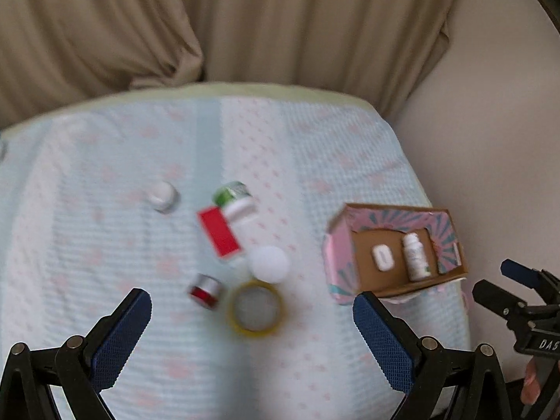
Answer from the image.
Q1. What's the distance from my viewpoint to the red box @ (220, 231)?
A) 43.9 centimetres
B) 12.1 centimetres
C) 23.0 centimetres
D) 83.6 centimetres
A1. A

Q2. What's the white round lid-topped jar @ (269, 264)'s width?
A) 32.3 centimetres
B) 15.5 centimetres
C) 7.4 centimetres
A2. C

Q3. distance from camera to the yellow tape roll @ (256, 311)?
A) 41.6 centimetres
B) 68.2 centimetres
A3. A

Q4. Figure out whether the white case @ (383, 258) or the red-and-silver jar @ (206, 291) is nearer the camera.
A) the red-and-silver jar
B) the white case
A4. A

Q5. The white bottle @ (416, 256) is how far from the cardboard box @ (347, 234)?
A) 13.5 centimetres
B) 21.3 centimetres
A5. B

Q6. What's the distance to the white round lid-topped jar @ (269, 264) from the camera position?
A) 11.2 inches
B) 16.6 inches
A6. B

